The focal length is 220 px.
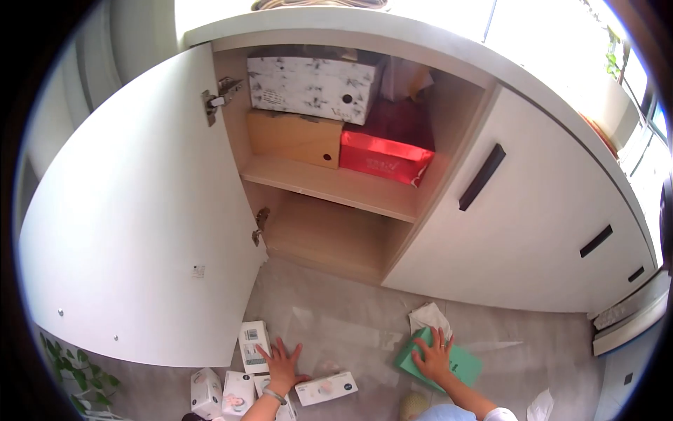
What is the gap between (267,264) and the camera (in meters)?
0.715

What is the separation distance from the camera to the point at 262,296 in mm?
664

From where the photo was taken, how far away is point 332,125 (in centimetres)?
36.9

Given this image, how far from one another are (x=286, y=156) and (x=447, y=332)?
729 millimetres

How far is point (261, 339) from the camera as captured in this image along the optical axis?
523mm

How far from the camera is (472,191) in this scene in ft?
0.885

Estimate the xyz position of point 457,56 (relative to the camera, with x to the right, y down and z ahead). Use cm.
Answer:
(11.1, -16.9, 15.0)

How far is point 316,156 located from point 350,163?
7.3 centimetres

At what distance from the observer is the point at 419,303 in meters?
0.701

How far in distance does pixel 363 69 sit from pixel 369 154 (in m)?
0.182

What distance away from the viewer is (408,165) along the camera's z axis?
419 mm

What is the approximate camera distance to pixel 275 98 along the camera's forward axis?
35.8 cm

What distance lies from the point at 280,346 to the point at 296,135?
0.582m

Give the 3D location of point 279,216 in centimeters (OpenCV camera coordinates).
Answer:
(-21.0, -1.6, 63.7)

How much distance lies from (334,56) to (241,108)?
0.685 ft

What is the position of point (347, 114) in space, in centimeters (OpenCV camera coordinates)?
(-0.1, -19.6, 36.0)

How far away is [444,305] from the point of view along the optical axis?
70.0 centimetres

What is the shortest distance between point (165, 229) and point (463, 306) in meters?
0.917
